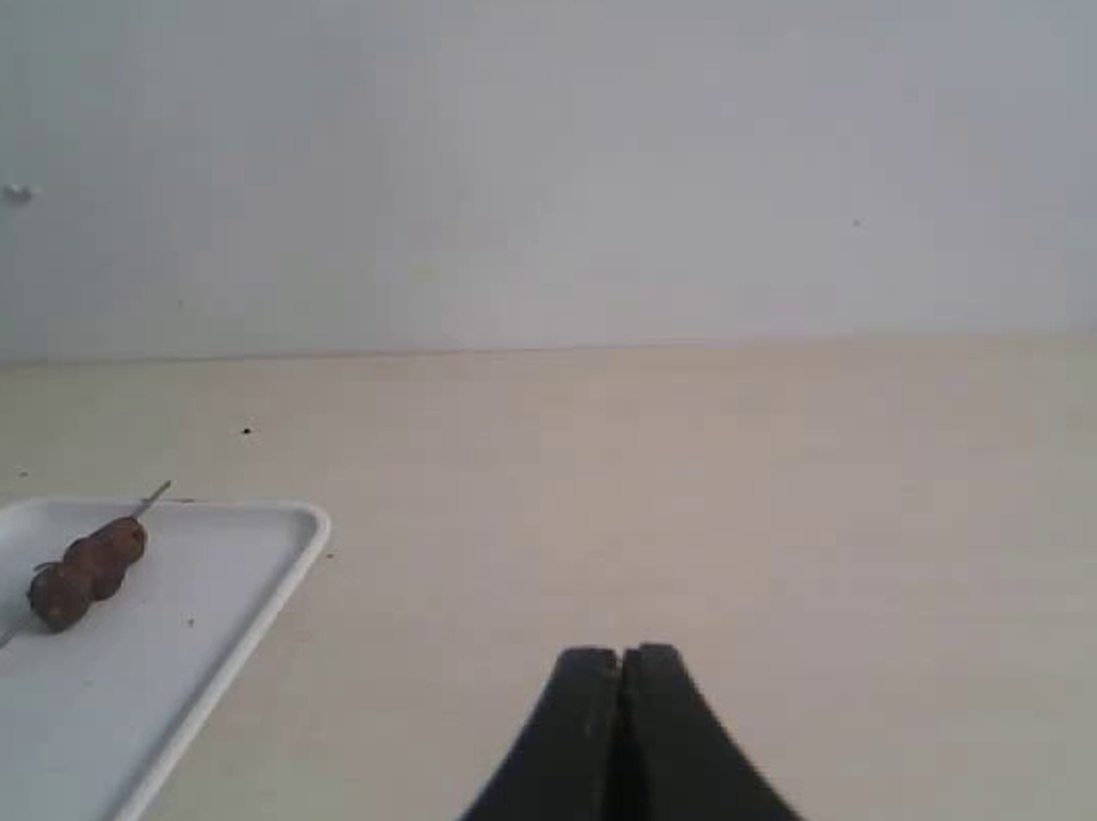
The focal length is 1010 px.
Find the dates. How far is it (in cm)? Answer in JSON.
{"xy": [87, 569], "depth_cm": 45.9}
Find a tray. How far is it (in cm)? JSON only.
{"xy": [194, 647], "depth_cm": 43.9}
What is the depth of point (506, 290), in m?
0.675
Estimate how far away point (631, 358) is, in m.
0.675
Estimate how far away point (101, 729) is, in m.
0.398
